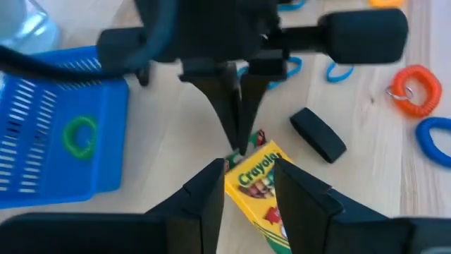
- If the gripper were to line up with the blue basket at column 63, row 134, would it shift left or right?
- Left
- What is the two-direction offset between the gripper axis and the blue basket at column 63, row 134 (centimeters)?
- 19.2 centimeters to the left, then 3.6 centimeters down
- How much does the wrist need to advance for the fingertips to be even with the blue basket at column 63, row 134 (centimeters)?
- 13.6 centimeters
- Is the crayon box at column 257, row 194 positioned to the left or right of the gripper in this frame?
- Right
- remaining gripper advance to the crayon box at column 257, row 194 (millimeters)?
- 46 millimeters
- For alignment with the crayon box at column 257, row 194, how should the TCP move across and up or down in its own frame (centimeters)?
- 1.2 centimeters to the right, then 4.8 centimeters down
